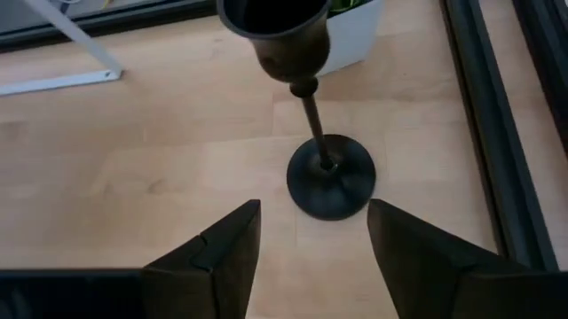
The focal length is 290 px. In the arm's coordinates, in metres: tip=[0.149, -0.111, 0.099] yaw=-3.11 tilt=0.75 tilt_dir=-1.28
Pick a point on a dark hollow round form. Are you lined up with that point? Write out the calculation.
Dark hollow round form: at (330, 193)
Where the gripper would land if it went straight down: (337, 241)
Gap right in the image ≈ -0.003 m
Gap up in the image ≈ 0.035 m
Image right, in the arm's axes = (cos(yaw), sin(yaw)) = (cos(-3.11), sin(-3.11)) = (-1.000, -0.032)
Image up, in the arm's axes = (-sin(yaw), cos(yaw)) = (0.032, -1.000)
Move = gap right × image right + gap up × image up = -0.003 × (-1.000, -0.032) + 0.035 × (0.032, -1.000) = (0.004, -0.035) m
Goal = tip + move = (0.149, -0.111) + (0.004, -0.035) = (0.153, -0.146) m
Distance to move = √(0.004² + (-0.035)²) = 0.035 m
Lined up (within 0.02 m)? 0.035 ≥ 0.02, so no
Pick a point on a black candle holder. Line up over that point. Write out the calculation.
Black candle holder: at (332, 175)
Where the gripper would land if it went straight down: (337, 241)
Gap right in the image ≈ 0.000 m
Gap up in the image ≈ 0.049 m
Image right, in the arm's axes = (cos(yaw), sin(yaw)) = (cos(-3.11), sin(-3.11)) = (-1.000, -0.032)
Image up, in the arm's axes = (-sin(yaw), cos(yaw)) = (0.032, -1.000)
Move = gap right × image right + gap up × image up = 0.000 × (-1.000, -0.032) + 0.049 × (0.032, -1.000) = (0.002, -0.049) m
Goal = tip + move = (0.149, -0.111) + (0.002, -0.049) = (0.151, -0.160) m
Distance to move = √(0.002² + (-0.049)²) = 0.049 m
Already lined up (within 0.02 m)? 0.049 ≥ 0.02, so no
